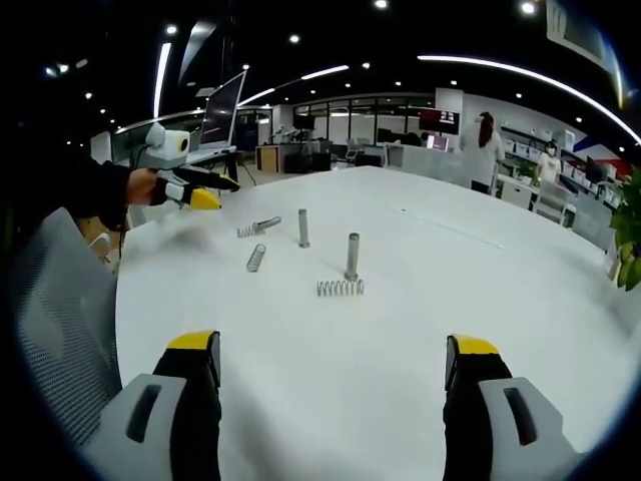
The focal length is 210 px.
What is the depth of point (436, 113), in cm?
246.2
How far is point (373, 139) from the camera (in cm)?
572.8
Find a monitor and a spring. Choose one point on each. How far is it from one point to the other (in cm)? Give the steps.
Monitor: at (435, 119), depth: about 251.0 cm
Spring: at (331, 288), depth: about 24.3 cm
Difference in the image plane: about 251.9 cm
Depth difference = 251.0 - 24.3 = 226.7 cm
Total distance = sqrt(difference in the image plane^2 + depth difference^2) = sqrt(251.9^2 + 226.7^2) = 338.9 cm
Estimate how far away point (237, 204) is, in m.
0.52
